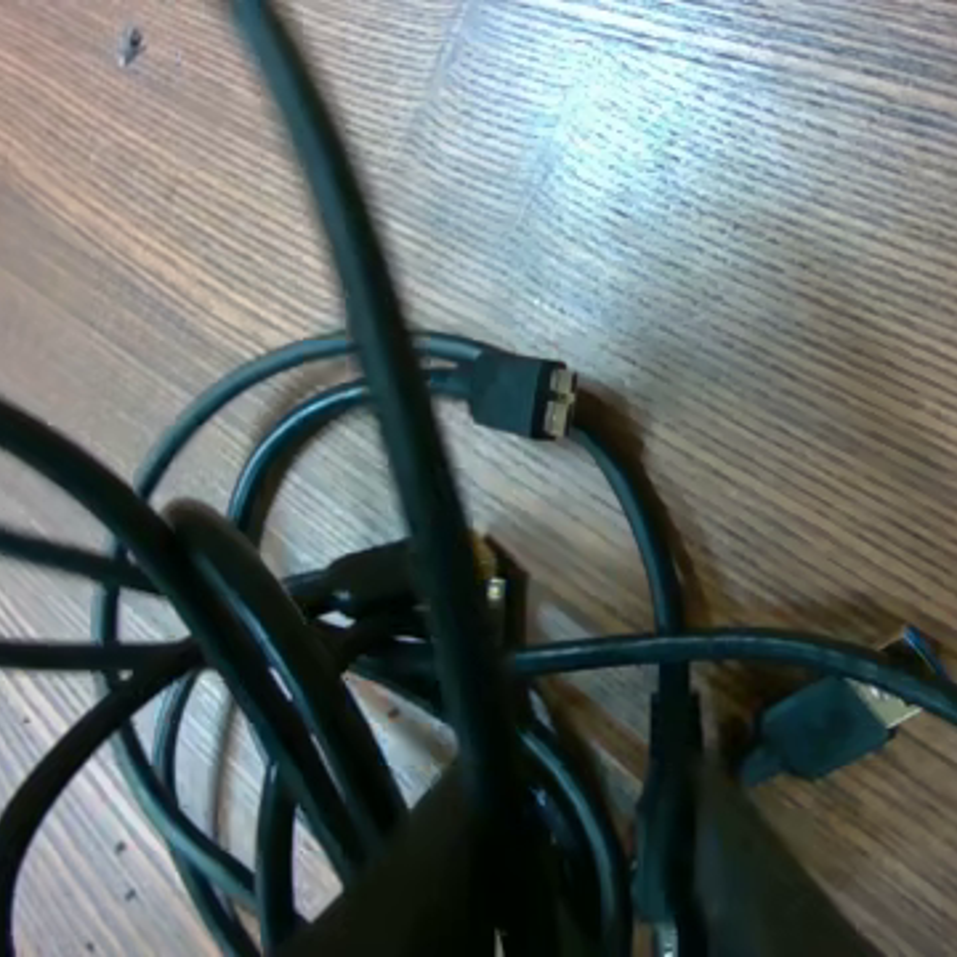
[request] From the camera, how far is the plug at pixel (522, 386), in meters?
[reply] 0.159 m
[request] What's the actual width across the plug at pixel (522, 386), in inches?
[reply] 0.6 in
